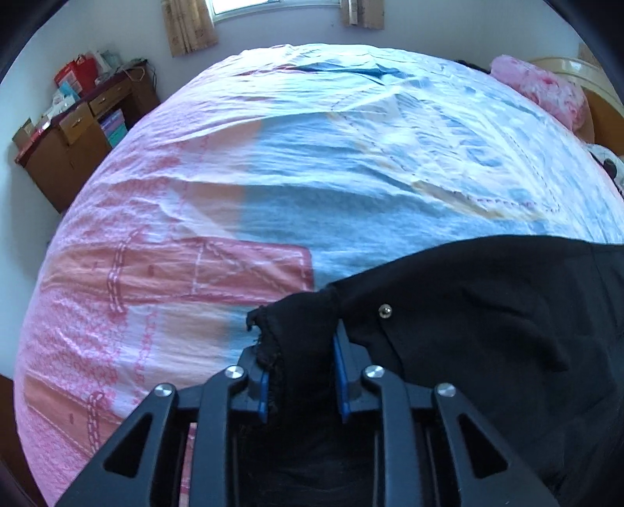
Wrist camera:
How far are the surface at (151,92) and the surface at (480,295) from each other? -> My estimate is 2254 millimetres.
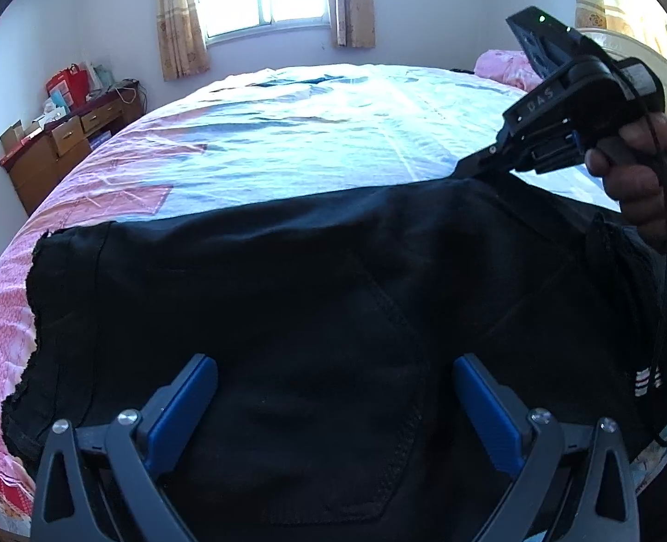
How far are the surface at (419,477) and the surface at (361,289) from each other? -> My estimate is 73 millimetres.
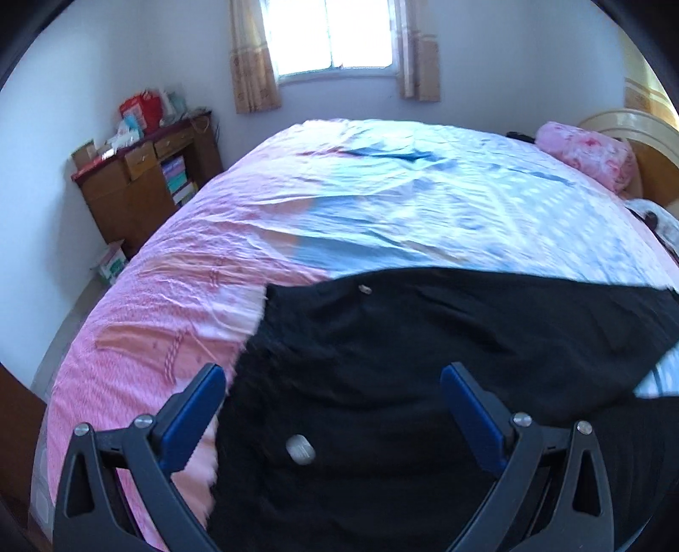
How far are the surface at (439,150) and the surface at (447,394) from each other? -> My estimate is 755 millimetres.
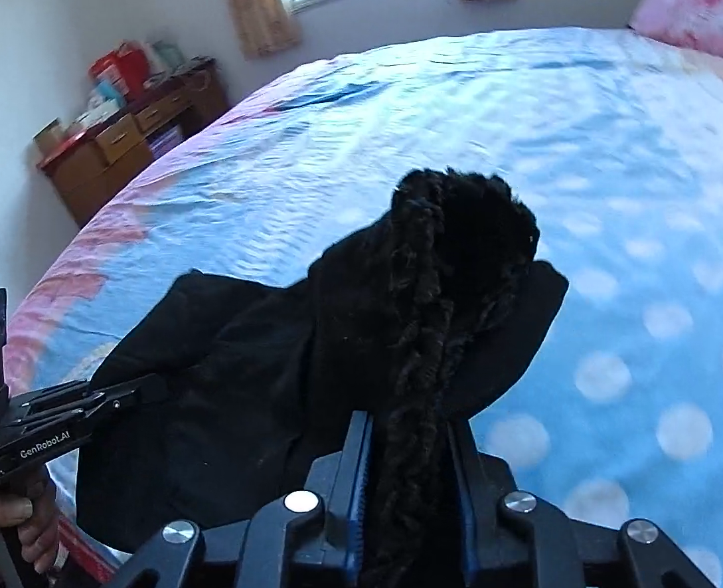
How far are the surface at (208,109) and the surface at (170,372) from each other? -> My estimate is 2485 millimetres.
